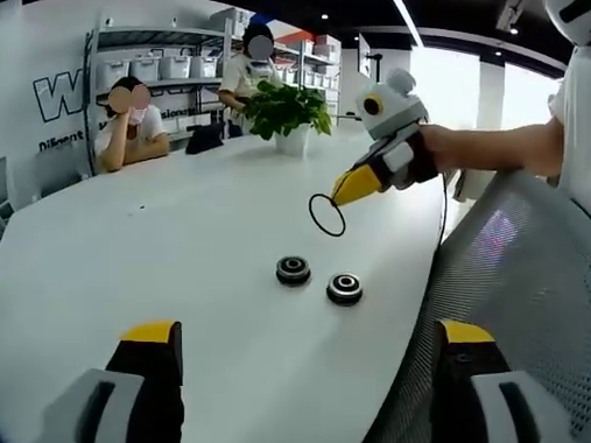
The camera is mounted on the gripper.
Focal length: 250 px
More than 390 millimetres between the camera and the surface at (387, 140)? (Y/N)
N
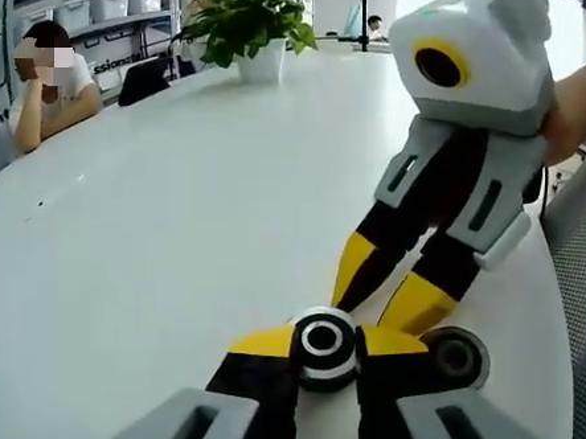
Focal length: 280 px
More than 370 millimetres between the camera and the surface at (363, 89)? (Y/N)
Y
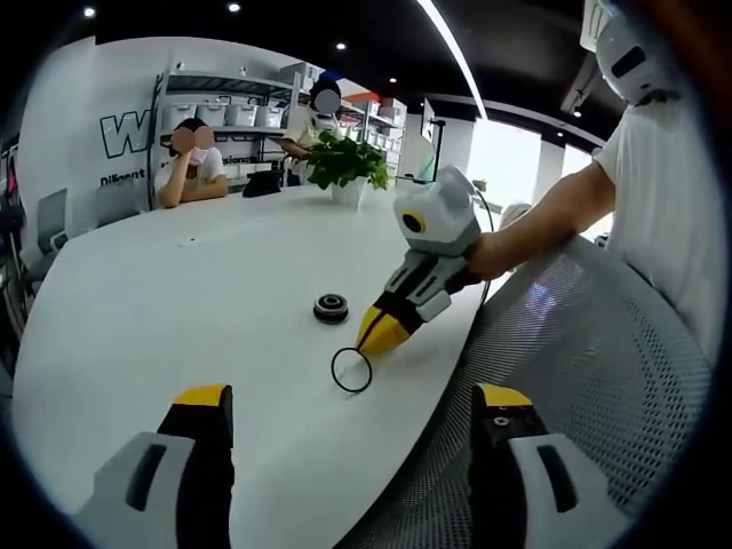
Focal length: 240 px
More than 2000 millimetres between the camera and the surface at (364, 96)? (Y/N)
Y
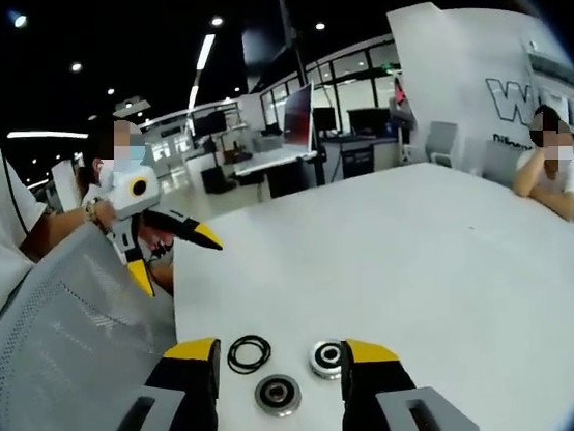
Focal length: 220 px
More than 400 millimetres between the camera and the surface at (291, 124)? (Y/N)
Y
